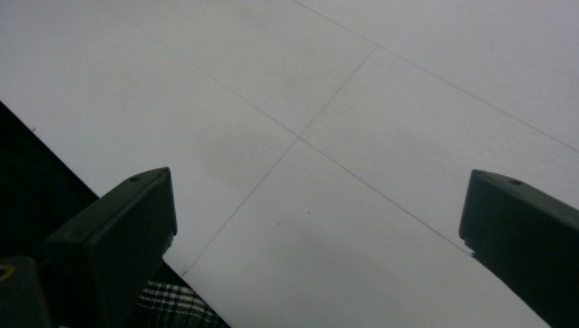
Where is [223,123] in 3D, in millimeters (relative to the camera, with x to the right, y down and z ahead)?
(-44, -28, 201)

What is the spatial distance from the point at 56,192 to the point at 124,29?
136mm

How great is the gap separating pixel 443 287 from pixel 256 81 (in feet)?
0.568

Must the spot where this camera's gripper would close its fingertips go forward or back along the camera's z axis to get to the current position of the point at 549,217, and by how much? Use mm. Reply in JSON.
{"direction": "back", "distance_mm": 45}

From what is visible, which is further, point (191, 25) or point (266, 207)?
point (191, 25)

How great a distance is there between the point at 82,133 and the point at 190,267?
12.4 centimetres

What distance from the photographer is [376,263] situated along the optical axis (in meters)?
0.165

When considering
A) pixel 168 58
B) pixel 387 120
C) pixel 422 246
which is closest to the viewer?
pixel 422 246

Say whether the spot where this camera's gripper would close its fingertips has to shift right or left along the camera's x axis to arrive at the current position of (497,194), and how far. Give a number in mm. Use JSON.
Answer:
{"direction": "right", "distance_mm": 49}

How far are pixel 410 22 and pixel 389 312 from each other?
200 mm

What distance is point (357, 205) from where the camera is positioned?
17.6 cm

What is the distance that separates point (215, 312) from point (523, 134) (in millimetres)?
215

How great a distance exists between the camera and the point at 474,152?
0.183 metres

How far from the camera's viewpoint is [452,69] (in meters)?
0.205

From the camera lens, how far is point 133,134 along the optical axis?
203 mm

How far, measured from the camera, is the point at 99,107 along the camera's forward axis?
0.697ft

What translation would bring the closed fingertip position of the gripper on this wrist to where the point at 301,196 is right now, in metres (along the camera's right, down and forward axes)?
(-0.001, 0.011, 0.068)

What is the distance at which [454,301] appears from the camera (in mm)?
156

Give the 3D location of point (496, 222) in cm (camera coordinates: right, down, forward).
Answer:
(5.8, 1.6, 8.2)

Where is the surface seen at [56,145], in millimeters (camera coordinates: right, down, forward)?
(-160, -13, 203)

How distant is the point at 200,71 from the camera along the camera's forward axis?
0.218 metres

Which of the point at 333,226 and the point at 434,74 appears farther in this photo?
the point at 434,74

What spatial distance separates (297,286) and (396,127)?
11.6cm

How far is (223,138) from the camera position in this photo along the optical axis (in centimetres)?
19.7

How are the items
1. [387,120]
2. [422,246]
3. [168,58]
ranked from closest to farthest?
[422,246]
[387,120]
[168,58]

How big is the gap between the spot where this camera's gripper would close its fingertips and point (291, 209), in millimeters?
69

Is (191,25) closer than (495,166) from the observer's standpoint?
No
